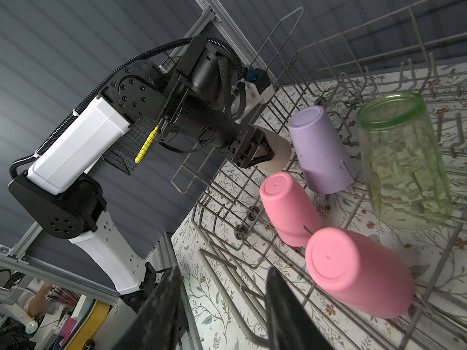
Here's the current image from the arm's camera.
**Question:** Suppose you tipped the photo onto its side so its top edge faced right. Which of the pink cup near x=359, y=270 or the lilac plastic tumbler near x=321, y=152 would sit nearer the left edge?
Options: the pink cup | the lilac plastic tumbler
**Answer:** the pink cup

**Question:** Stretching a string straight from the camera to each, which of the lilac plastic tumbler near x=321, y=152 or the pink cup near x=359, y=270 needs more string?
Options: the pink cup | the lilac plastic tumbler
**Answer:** the lilac plastic tumbler

